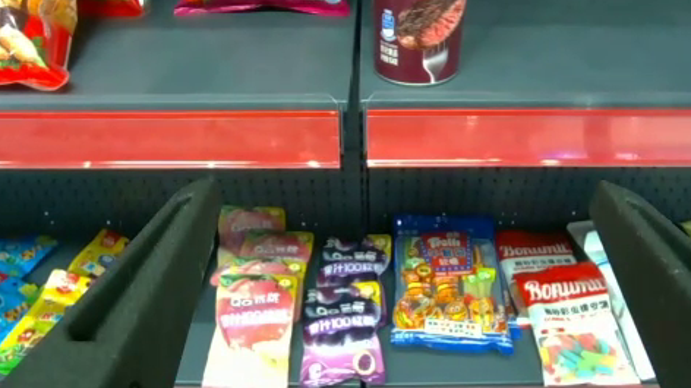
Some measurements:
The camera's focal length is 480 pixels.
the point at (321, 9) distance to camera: 47 cm
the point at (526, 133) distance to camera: 32 cm
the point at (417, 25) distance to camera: 33 cm
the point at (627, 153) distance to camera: 32 cm
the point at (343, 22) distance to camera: 45 cm
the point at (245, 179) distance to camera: 76 cm
